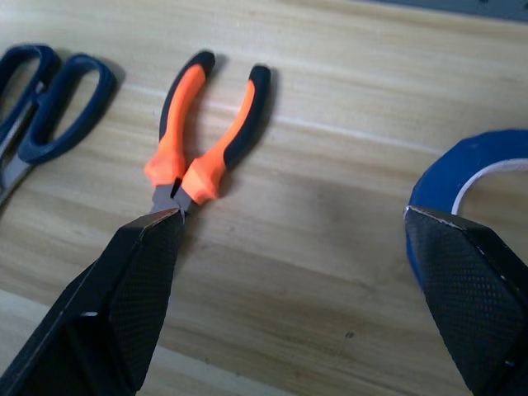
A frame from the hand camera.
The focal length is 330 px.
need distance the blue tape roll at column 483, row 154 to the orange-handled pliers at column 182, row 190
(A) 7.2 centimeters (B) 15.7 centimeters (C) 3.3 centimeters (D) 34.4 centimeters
B
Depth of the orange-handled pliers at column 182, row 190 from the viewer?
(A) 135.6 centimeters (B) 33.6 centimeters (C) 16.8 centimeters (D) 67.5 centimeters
C
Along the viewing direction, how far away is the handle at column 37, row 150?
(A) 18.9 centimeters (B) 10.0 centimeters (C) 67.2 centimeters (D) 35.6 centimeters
A
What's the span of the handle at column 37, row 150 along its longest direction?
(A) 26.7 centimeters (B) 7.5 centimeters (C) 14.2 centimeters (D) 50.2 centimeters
B
